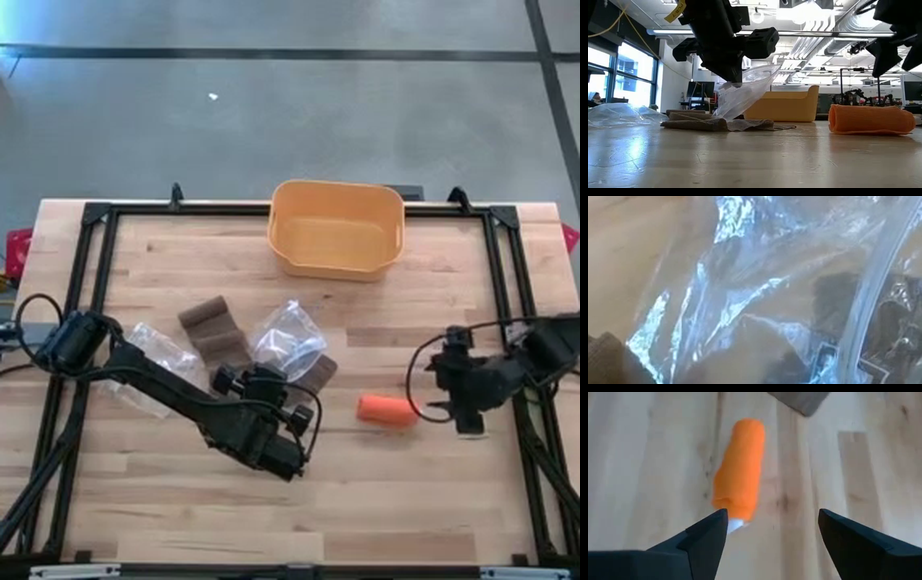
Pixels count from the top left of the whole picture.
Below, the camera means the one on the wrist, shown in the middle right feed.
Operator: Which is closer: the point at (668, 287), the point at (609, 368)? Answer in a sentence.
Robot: Between the point at (668, 287) and the point at (609, 368), the one that comes first in depth is the point at (609, 368).
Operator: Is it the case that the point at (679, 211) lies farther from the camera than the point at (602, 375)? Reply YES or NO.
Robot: YES.
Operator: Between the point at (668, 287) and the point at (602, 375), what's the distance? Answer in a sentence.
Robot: The estimated distance from the point at (602, 375) to the point at (668, 287) is 6.2 centimeters.
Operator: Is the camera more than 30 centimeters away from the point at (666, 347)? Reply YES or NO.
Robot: NO.
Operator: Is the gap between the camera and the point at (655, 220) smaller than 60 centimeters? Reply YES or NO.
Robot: YES.
